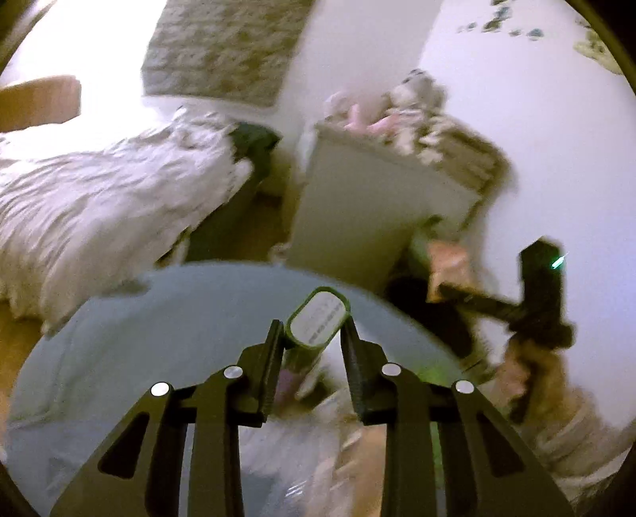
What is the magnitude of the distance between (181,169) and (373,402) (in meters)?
0.89

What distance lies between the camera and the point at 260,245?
1292 mm

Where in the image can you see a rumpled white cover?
(99, 199)

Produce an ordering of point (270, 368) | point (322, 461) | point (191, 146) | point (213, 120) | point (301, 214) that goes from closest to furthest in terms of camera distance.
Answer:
point (270, 368), point (322, 461), point (301, 214), point (191, 146), point (213, 120)

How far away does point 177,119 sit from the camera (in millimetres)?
1157

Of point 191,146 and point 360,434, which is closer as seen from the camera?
point 360,434

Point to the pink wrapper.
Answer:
(449,266)

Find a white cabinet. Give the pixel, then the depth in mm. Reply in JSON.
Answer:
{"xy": [358, 206], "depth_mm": 691}

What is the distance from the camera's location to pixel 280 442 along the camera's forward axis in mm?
165

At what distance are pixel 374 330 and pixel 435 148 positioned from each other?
0.62 m

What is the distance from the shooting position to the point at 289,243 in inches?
30.34

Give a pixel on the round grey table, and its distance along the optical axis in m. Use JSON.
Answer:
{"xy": [139, 318], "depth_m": 0.201}

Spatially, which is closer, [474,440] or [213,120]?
[474,440]

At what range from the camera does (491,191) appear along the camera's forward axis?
2.122ft

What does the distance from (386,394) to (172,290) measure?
0.26 metres

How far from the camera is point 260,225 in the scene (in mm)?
1457

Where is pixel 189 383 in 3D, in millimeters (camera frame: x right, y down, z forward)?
(-109, 103, 178)

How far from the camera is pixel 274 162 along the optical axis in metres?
1.67

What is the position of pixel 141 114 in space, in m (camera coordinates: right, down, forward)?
(-1.372, -1.206, 1.316)

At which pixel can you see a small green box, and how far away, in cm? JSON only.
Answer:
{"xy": [318, 318], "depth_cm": 9.4}

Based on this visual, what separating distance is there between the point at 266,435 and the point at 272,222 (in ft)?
4.75

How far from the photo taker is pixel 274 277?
329 mm
